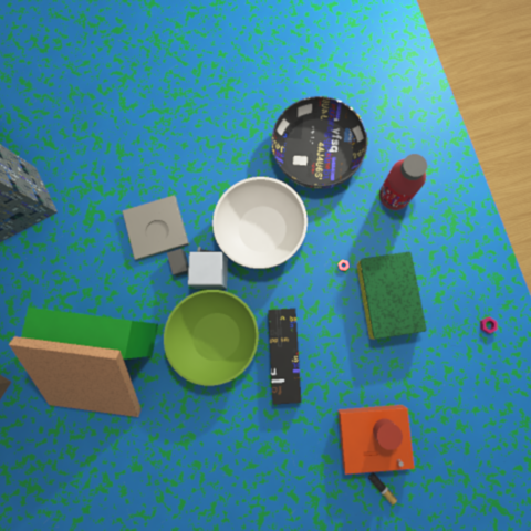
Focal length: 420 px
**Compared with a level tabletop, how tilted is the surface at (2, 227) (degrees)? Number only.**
90

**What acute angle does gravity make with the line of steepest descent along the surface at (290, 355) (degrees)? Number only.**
90

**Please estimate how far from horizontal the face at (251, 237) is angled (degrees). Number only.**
0

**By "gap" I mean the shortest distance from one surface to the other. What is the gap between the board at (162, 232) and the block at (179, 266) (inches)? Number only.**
0.3

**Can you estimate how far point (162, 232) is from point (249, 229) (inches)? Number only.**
5.0

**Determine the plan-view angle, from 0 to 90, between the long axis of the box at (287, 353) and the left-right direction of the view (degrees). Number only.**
87

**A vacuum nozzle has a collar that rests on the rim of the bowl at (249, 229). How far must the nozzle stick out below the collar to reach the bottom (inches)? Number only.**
1.5

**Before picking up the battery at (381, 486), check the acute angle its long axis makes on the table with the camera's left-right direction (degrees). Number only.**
48

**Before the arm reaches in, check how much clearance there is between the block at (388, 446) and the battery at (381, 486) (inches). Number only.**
0.3

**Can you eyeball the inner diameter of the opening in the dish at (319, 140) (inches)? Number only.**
5.3

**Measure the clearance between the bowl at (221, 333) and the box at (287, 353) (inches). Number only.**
0.8

